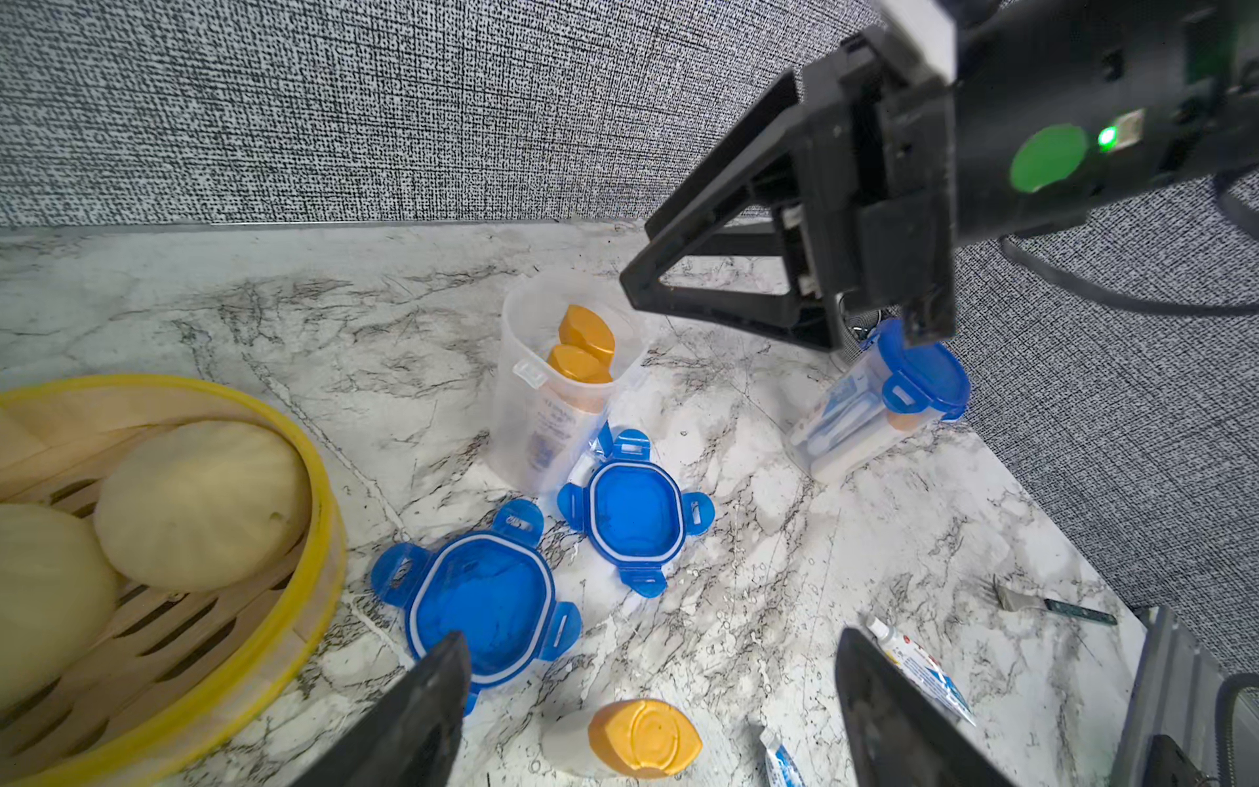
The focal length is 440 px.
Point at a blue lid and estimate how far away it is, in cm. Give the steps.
Position in the image: (928, 381)
Edges: (881, 356), (966, 406)
Size in the image = sqrt((966 - 881)**2 + (406 - 356)**2) = 99 px
Real size ~ 7.2 cm
Depth = focal length * real size / size in the image = 440 * 7.2 / 99 = 32.0 cm
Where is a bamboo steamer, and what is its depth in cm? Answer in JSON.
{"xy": [194, 660], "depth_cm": 19.3}
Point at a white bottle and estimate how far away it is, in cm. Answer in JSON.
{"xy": [636, 739], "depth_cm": 16.1}
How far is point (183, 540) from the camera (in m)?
0.187
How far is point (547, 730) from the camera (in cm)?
24.4
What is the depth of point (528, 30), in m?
0.391
